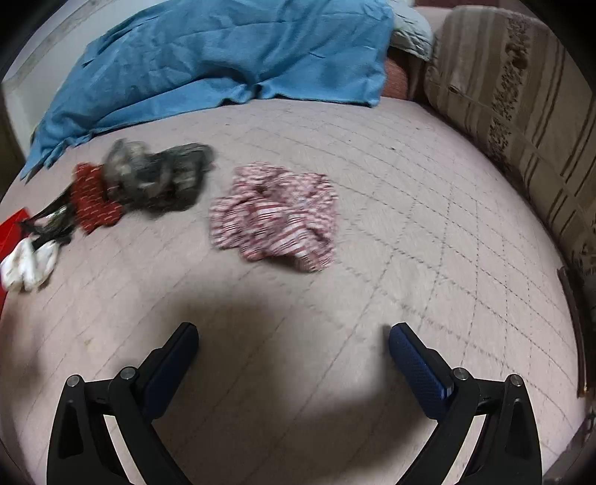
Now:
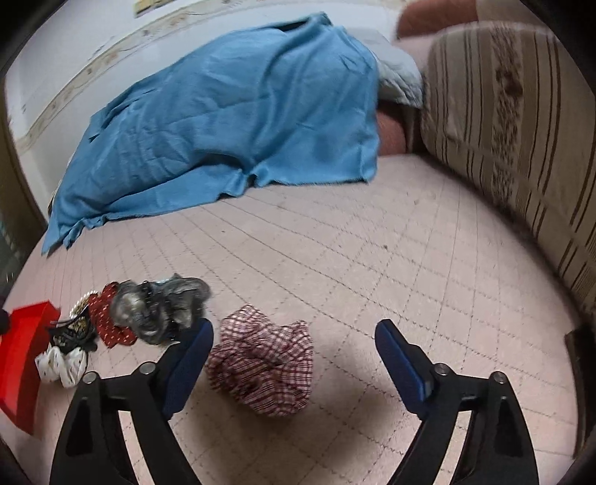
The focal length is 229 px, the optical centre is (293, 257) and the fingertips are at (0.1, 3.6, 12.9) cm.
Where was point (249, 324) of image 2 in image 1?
[266, 172]
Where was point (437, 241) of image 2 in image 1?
[438, 158]
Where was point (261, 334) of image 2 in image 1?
[281, 179]
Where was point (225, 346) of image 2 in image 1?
[235, 193]
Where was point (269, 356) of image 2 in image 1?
[291, 200]
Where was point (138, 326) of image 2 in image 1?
[134, 177]
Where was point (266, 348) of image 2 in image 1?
[287, 191]
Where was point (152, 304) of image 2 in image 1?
[152, 158]
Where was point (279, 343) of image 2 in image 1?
[302, 187]
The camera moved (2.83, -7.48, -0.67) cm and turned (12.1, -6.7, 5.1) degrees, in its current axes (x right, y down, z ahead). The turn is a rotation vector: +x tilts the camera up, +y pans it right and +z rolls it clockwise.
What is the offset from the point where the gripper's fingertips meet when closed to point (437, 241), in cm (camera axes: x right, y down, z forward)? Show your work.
Same point in image 1: (438, 158)
Lens distortion: too large to triangulate
Depth: about 23.2 cm
Right of the camera: about 16.9 cm
Down from the camera: about -1.8 cm
Offset = (right, down, depth) - fingertips = (16.9, -1.8, 23.2) - (0.1, 3.6, 12.9) = (16.8, -5.4, 10.3) cm
Between the fingers? no
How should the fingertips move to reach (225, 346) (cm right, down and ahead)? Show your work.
Same point in image 1: (235, 193)
Lens distortion: too large to triangulate
Depth: about 15.5 cm
Right of the camera: about -5.1 cm
Down from the camera: about 6.6 cm
Offset = (right, down, depth) - fingertips = (-5.1, 6.6, 15.5) - (0.1, 3.6, 12.9) = (-5.2, 3.0, 2.6) cm
Between the fingers? no
